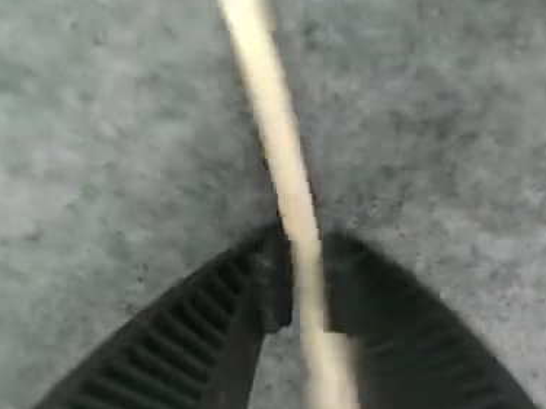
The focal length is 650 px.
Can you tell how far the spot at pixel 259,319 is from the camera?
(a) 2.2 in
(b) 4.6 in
b
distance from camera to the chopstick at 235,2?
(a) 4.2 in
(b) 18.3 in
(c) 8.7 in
a
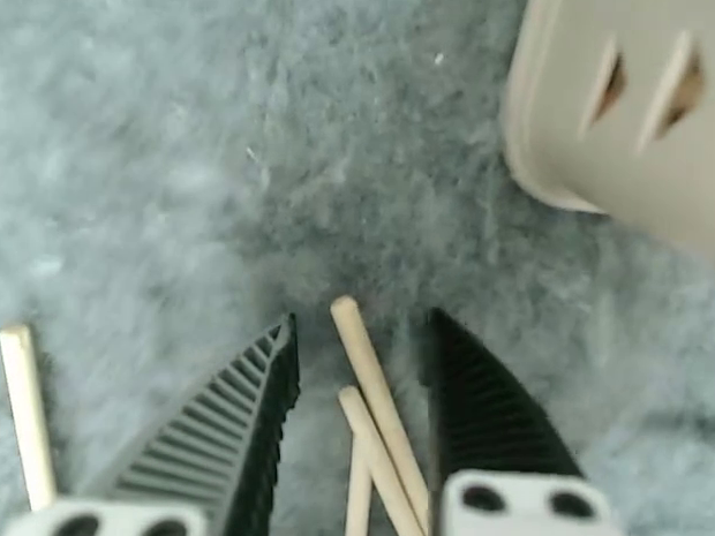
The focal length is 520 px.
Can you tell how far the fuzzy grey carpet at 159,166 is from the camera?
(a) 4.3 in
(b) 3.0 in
a
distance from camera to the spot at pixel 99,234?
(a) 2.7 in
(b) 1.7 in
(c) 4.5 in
c
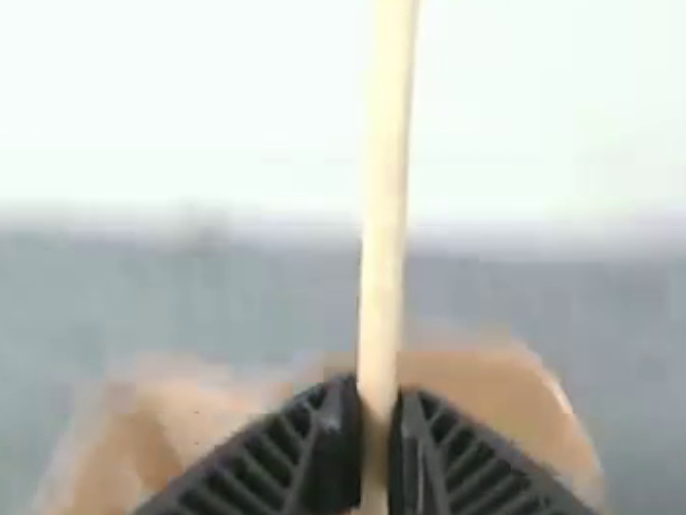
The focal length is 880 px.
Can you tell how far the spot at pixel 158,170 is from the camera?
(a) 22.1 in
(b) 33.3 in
a
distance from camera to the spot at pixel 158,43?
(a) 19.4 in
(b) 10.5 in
a
